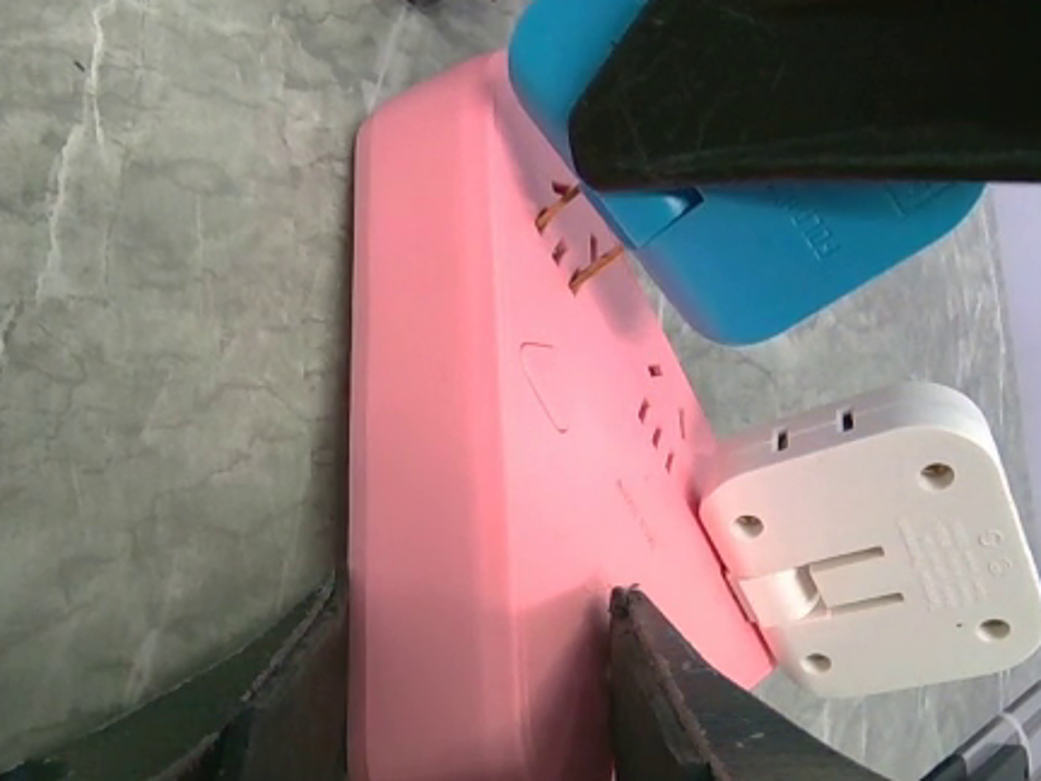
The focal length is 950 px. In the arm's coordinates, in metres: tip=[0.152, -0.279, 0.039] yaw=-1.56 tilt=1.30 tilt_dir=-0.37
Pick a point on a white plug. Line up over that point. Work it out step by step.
White plug: pixel (861, 521)
Spot straight below the gripper: (487, 605)
Error right in the picture ~ 0.069 m
Error up in the picture ~ 0.020 m
Picture right, in the arm's axes = (cos(yaw), sin(yaw)) = (cos(-1.56), sin(-1.56)) = (0.011, -1.000)
Picture up, in the arm's axes = (-sin(yaw), cos(yaw)) = (1.000, 0.011)
Move = error right * picture right + error up * picture up = 0.069 * (0.011, -1.000) + 0.020 * (1.000, 0.011) = (0.021, -0.069) m
Goal = tip + move = (0.152, -0.279) + (0.021, -0.069) = (0.173, -0.348) m
Distance to move = sqrt(0.021**2 + (-0.069)**2) = 0.072 m
Already lined up (within 0.02 m)? 0.072 >= 0.02, so no
